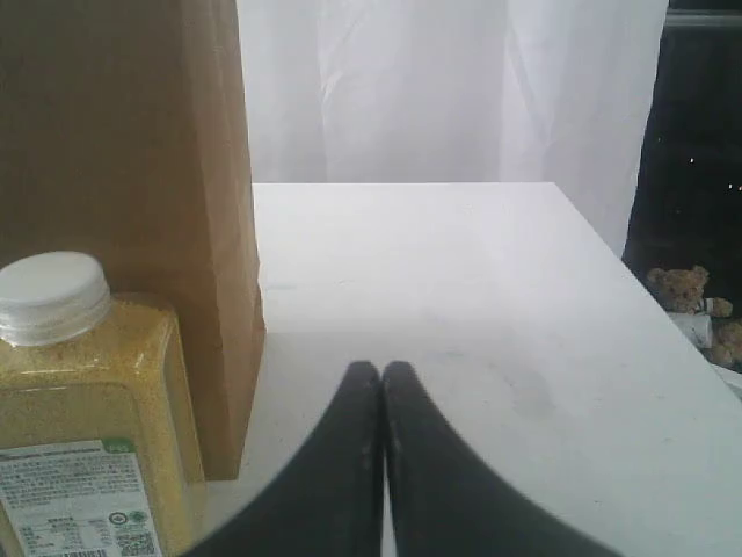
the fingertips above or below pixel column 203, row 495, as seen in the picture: above
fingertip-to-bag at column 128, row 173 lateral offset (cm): left by 10
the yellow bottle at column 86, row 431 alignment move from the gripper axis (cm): left by 11 and down by 7
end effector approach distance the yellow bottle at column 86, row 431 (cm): 9
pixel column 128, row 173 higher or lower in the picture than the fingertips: higher
